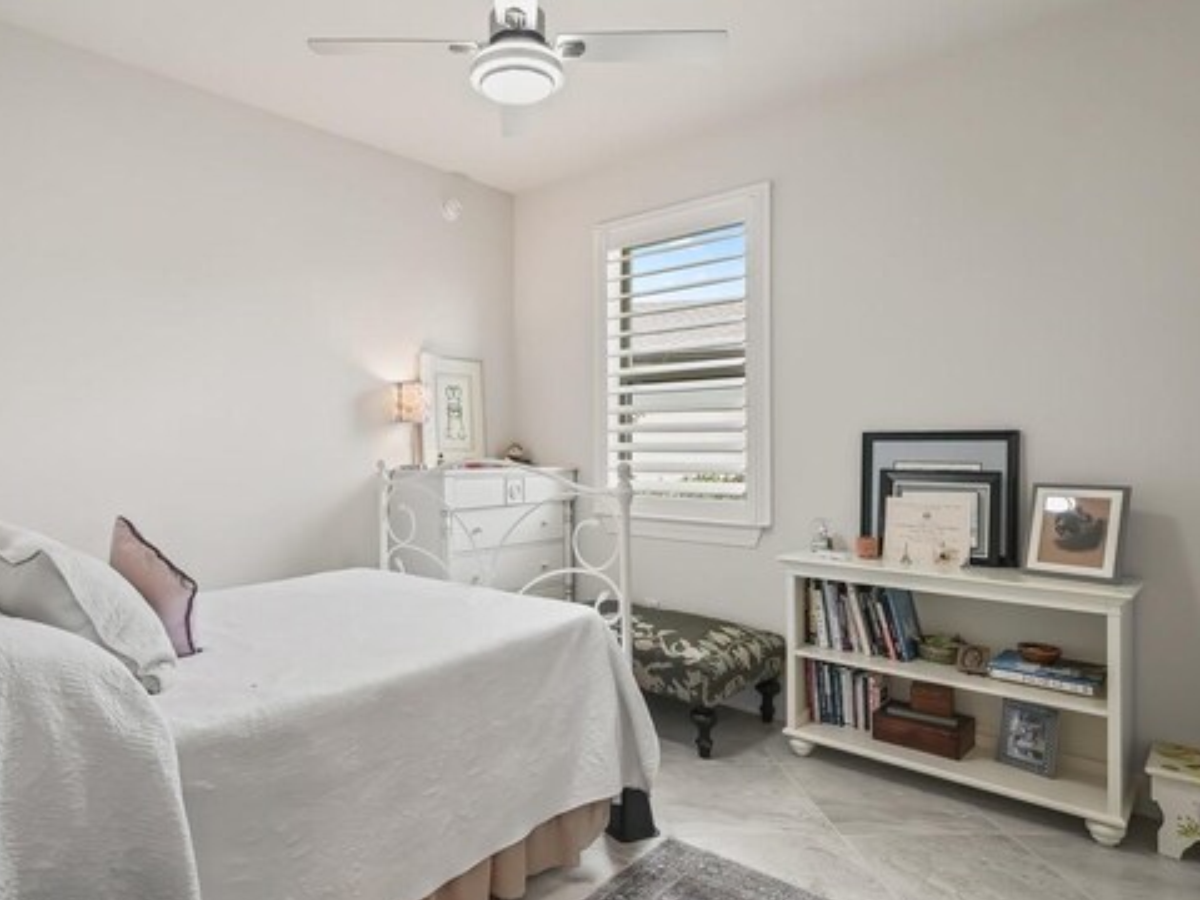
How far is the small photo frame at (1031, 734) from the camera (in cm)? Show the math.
Edge pixels: (1028, 702), (1028, 771)
True size ~ 23.9 cm
Size in pixels = 771 - 702 = 69 px
Focal length ~ 760 px
Depth = focal length * true size / size in pixels = 760 * 23.9 / 69 = 263.2 cm
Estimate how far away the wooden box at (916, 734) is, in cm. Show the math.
Edge pixels: (872, 720), (975, 741)
True size ~ 39.1 cm
Size in pixels = sqrt((975 - 872)**2 + (741 - 720)**2) = 105 px
Depth = focal length * true size / size in pixels = 760 * 39.1 / 105 = 283.0 cm
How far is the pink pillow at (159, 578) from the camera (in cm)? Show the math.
Edge pixels: (112, 532), (197, 649)
True size ~ 38.6 cm
Size in pixels = sqrt((197 - 112)**2 + (649 - 532)**2) = 145 px
Depth = focal length * true size / size in pixels = 760 * 38.6 / 145 = 202.3 cm
